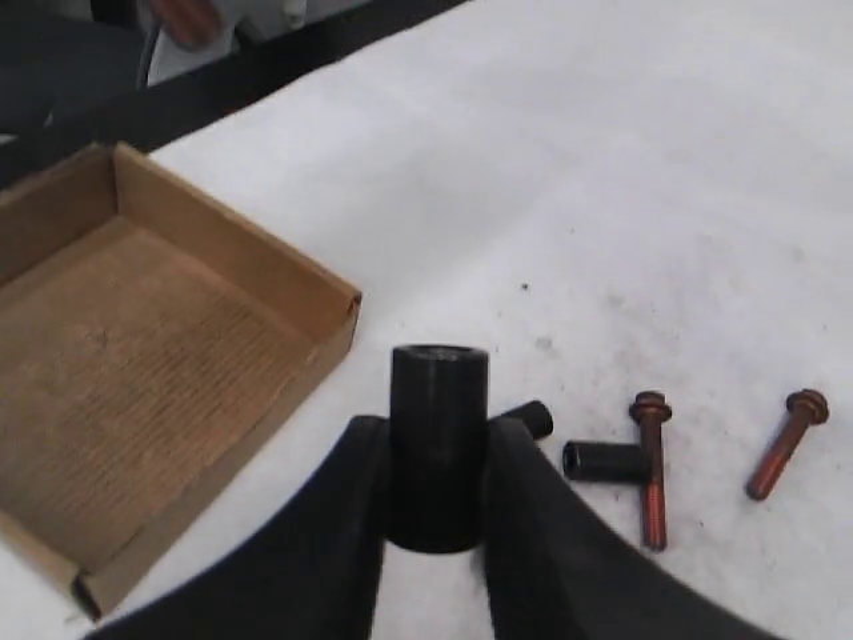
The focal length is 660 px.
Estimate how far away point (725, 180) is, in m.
0.466
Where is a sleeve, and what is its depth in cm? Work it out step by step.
Pixel: (439, 392)
Edges: (435, 554), (439, 344)
Apparent span = √((439 − 435)² + (554 − 344)²) = 210 px
Real span ≈ 3.3 cm
Depth = focal length × real span ÷ apparent span = 660 × 3.3 ÷ 210 = 10.4 cm
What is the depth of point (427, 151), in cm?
43.0
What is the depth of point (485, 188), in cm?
41.6
